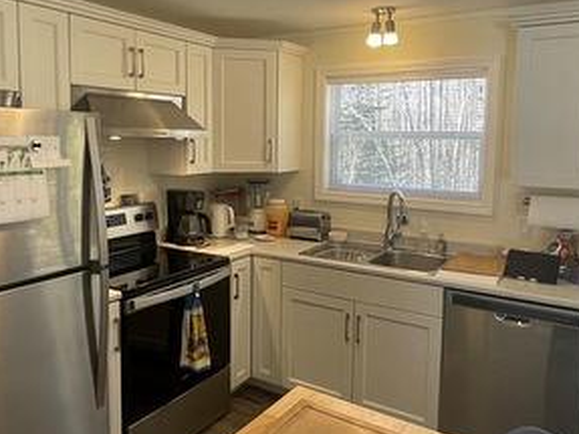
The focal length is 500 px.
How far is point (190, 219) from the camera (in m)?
3.12
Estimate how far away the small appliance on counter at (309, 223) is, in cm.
324.2
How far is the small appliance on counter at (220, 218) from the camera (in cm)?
327.4
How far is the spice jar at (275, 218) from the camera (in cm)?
336.9
